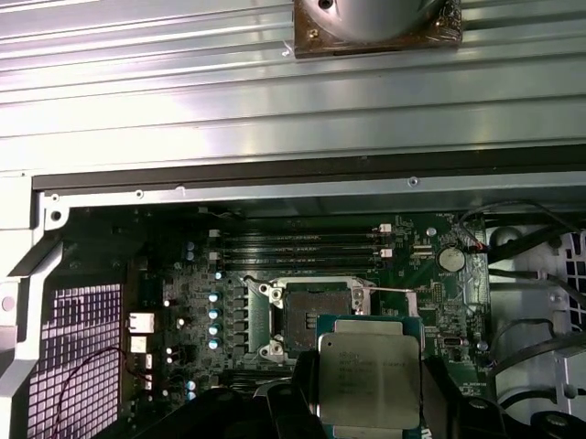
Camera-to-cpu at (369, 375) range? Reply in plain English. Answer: That's 14.0 centimetres.
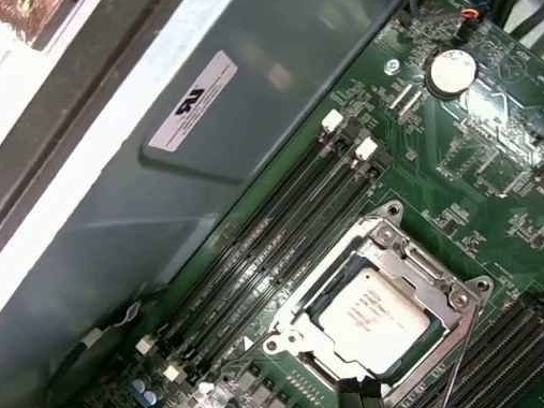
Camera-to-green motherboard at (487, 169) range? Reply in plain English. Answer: That's 20.2 centimetres.
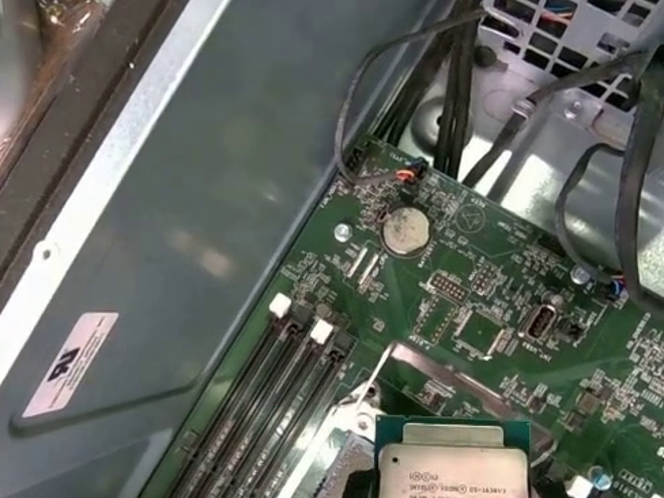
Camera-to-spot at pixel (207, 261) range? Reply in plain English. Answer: That's 17.2 centimetres.
